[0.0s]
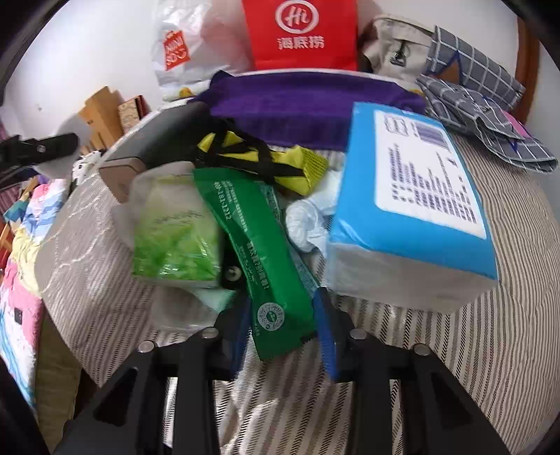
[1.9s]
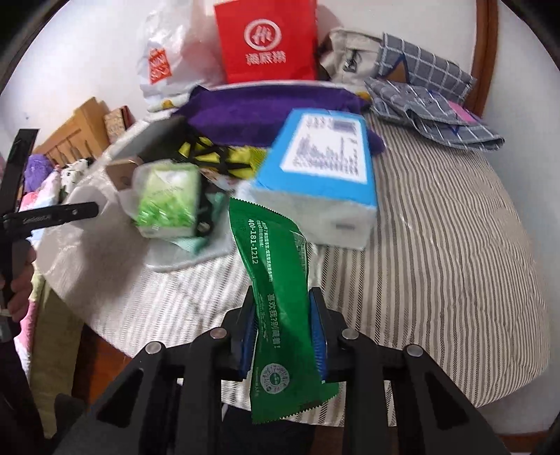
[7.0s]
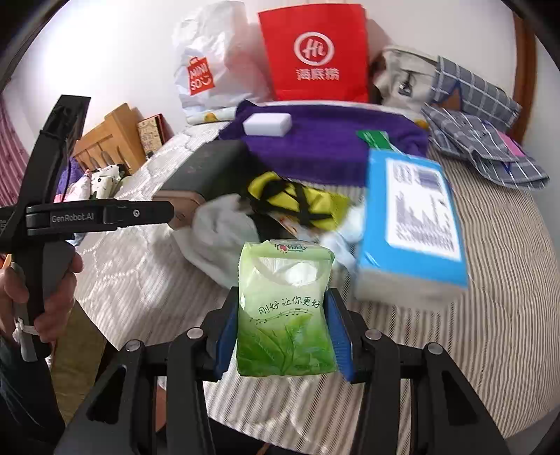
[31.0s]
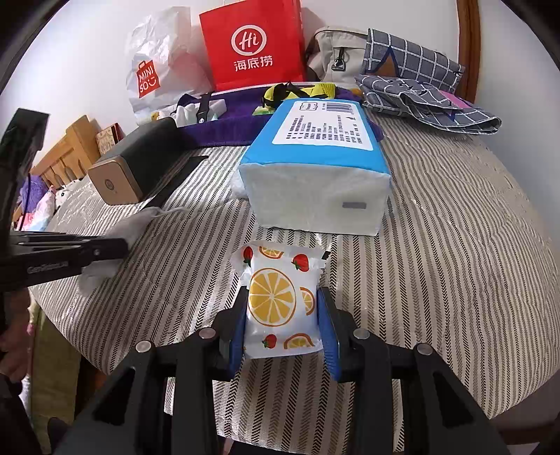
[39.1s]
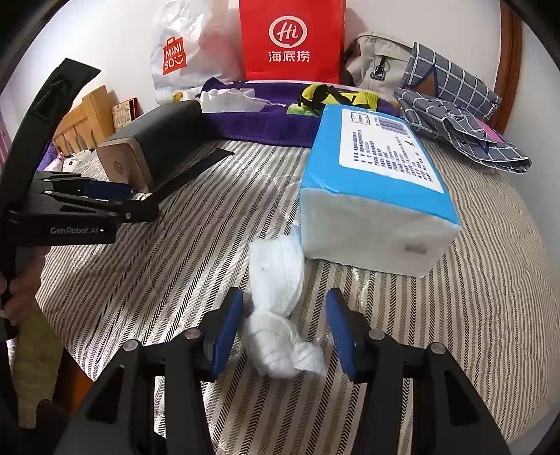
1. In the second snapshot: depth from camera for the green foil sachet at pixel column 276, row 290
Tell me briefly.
3.9 inches.
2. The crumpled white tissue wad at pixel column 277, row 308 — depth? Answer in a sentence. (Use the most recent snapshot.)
I'd estimate 4.4 inches.
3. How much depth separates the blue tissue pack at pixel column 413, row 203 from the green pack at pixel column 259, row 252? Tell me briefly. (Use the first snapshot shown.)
Something like 1.3 inches.
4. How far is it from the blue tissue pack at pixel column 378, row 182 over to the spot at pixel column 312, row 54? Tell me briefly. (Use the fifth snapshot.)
Around 17.5 inches, point to point.
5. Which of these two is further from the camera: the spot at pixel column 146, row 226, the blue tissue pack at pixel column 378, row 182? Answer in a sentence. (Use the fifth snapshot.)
The spot at pixel column 146, row 226 is further away.
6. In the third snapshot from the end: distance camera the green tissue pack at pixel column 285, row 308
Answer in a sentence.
The camera is 4.1 inches from the green tissue pack at pixel column 285, row 308.
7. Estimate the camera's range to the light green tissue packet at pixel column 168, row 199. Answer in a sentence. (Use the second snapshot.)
I'd say 6.9 inches.
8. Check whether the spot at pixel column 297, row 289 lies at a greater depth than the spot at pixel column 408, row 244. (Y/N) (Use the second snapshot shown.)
N
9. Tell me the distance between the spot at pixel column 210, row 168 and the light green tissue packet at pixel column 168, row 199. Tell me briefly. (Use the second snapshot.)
Around 2.2 inches, point to point.
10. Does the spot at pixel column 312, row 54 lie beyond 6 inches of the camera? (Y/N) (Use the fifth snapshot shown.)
Y
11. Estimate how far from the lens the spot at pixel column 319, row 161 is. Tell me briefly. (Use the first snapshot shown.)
Looks like 6.6 inches.
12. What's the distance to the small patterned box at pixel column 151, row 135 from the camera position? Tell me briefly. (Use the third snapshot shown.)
About 28.6 inches from the camera.
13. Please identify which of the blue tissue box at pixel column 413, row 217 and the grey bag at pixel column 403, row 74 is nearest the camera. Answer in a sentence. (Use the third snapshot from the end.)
The blue tissue box is closer.
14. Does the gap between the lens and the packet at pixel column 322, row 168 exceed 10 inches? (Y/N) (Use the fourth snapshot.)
N
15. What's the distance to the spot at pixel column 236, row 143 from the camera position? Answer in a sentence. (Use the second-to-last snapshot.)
Its depth is about 10.3 inches.
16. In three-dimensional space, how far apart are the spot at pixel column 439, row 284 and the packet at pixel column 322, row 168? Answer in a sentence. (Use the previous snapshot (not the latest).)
I'd say 4.4 inches.
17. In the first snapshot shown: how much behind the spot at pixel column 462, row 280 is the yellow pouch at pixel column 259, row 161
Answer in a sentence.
The yellow pouch at pixel column 259, row 161 sits 2.8 inches further back.
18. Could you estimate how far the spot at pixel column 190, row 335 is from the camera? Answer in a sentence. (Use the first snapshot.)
I'd say 4.8 inches.
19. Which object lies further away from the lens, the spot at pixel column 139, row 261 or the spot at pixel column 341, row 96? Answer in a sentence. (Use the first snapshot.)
The more distant is the spot at pixel column 341, row 96.
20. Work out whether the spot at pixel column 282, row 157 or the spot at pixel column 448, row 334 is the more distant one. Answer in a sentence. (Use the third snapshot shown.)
That's the spot at pixel column 282, row 157.
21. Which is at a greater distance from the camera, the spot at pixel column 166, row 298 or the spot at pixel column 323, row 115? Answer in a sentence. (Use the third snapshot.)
The more distant is the spot at pixel column 323, row 115.
